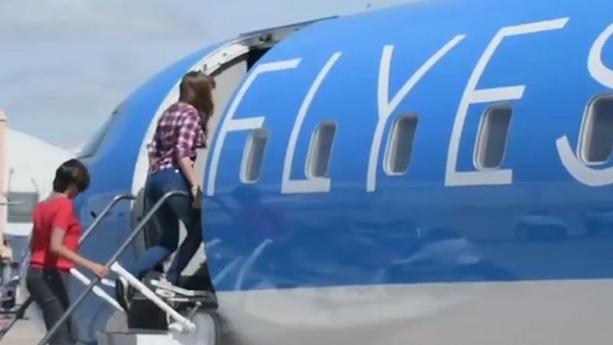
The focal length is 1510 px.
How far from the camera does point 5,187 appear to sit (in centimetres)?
7404

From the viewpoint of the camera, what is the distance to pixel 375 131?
9987 millimetres

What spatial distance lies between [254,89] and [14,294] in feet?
17.0

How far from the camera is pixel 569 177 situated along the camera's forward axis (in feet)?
27.2

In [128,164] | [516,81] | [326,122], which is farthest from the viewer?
[128,164]

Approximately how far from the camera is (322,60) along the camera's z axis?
11.1 m

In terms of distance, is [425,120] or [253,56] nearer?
[425,120]

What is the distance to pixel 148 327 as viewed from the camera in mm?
11295

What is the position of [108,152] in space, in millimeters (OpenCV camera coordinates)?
(-1707, -172, 13077)

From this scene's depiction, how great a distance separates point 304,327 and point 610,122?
3165 mm

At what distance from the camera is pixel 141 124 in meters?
12.9

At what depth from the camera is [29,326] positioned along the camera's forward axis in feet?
165

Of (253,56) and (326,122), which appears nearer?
(326,122)

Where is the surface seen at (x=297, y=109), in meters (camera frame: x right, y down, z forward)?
(-0.07, -0.46, 10.99)

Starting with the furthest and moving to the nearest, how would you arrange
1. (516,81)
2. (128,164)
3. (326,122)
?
(128,164), (326,122), (516,81)

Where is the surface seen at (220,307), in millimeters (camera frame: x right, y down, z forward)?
(-637, 994, 11195)

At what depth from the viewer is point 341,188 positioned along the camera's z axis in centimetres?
1014

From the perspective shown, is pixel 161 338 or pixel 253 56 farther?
pixel 253 56

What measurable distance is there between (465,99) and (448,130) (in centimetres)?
22

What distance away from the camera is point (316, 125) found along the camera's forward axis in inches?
419

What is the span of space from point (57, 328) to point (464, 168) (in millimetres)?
3562

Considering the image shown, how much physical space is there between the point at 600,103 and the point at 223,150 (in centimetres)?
399

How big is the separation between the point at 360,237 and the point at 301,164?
0.99 m
